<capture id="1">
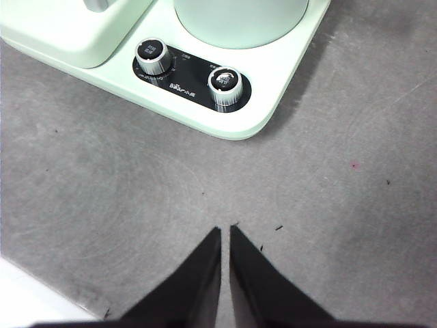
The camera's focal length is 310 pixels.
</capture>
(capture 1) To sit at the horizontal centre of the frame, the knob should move right.
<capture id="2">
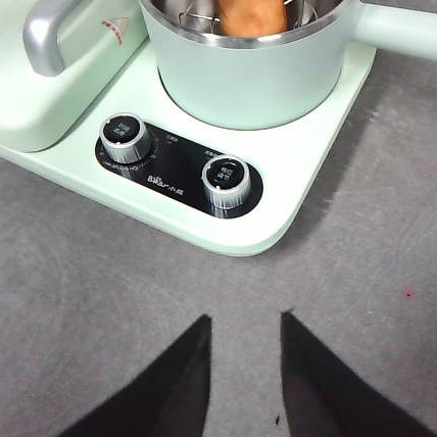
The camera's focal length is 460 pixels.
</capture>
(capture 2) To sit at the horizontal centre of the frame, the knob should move right.
